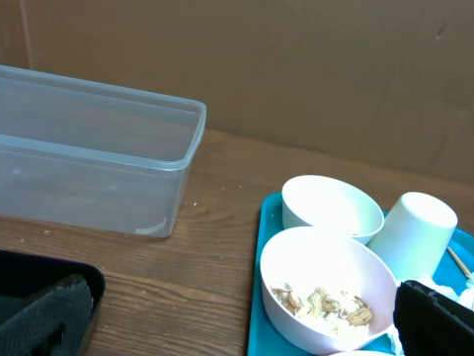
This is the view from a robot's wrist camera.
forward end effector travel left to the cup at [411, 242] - 18.9 cm
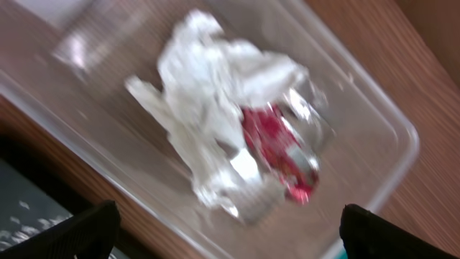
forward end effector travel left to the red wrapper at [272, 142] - 14.8 cm
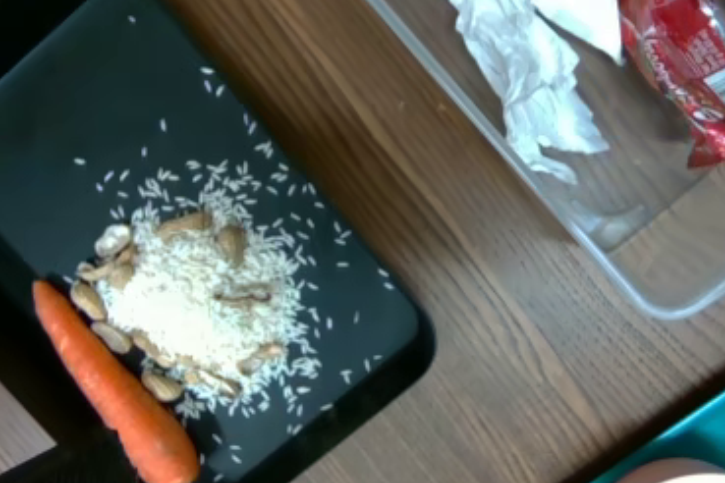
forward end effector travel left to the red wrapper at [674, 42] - 25.0 cm
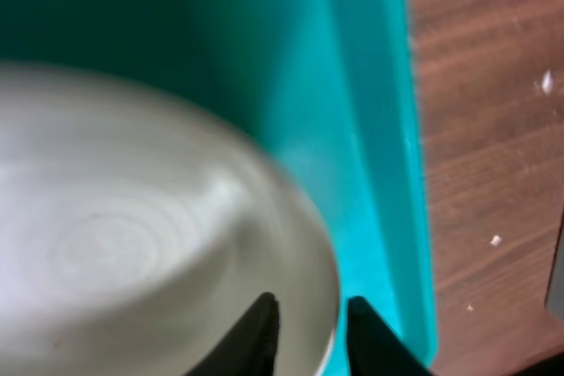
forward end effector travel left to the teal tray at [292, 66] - 3.5 cm
